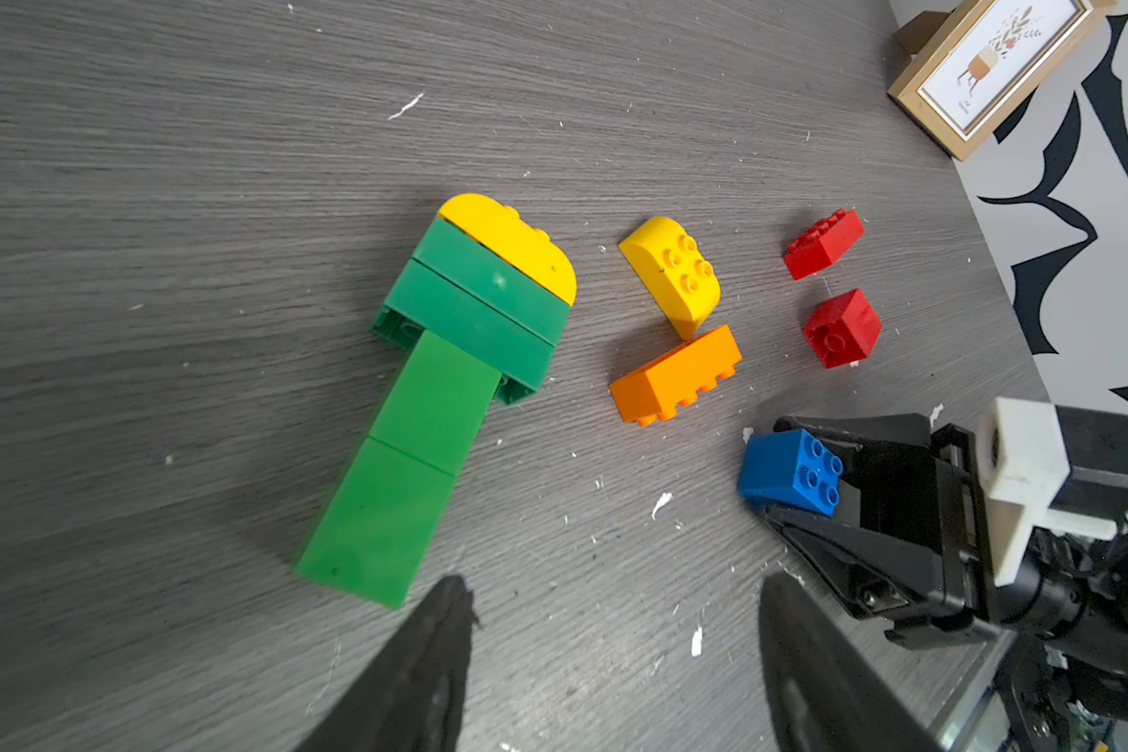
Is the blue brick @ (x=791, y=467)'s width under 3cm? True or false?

false

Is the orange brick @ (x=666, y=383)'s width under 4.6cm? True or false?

true

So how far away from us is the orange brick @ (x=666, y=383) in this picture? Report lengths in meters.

0.228

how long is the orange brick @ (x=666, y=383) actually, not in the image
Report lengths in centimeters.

6.9

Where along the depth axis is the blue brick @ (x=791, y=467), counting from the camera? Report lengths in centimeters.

25.6

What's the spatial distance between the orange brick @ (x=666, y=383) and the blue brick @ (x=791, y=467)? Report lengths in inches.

3.3

